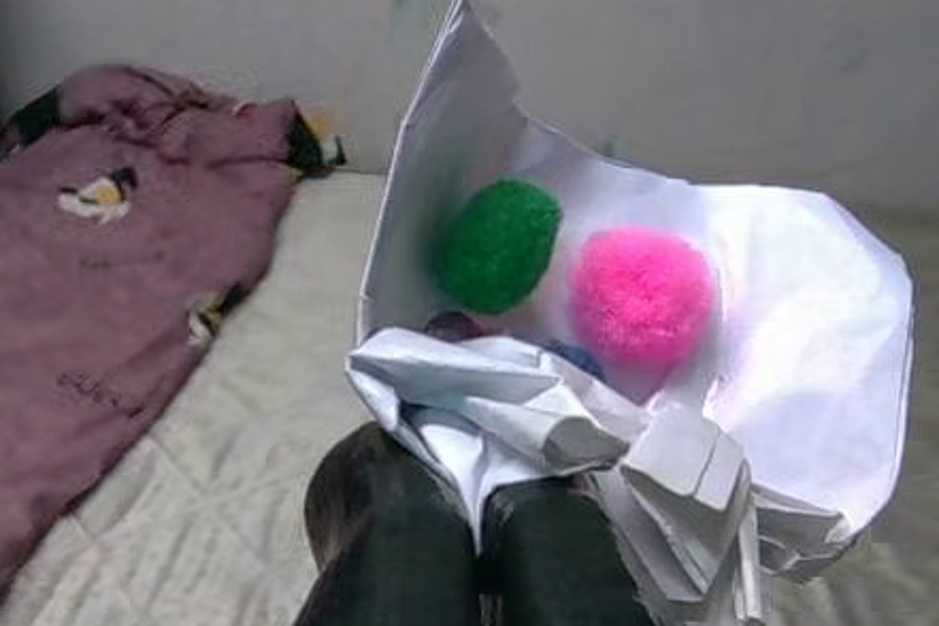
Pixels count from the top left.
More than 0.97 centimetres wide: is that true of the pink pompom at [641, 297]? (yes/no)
Yes
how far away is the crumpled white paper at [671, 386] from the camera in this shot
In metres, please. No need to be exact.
0.12
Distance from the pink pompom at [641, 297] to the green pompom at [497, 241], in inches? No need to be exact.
1
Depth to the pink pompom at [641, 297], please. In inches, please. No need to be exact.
5
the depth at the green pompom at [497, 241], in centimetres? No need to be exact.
12
